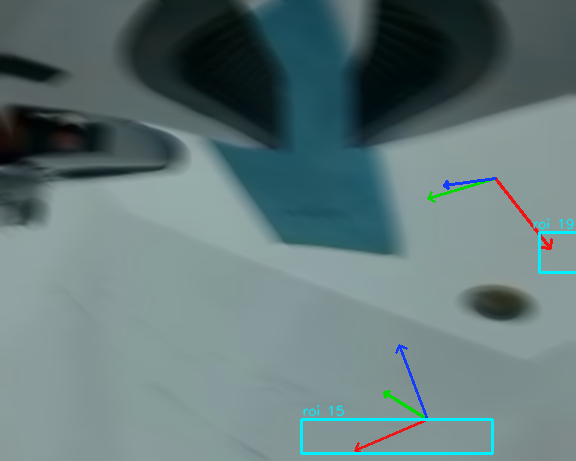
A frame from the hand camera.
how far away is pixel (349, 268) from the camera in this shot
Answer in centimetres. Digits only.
30.9
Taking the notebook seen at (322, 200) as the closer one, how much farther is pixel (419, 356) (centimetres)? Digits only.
21.8
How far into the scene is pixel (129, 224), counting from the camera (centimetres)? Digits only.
91.9
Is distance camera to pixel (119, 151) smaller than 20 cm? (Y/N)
Y
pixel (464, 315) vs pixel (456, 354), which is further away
pixel (456, 354)
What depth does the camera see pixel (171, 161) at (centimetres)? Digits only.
19.1
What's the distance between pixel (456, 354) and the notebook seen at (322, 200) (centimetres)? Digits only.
47.9
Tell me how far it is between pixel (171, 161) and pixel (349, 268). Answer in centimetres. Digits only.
22.5
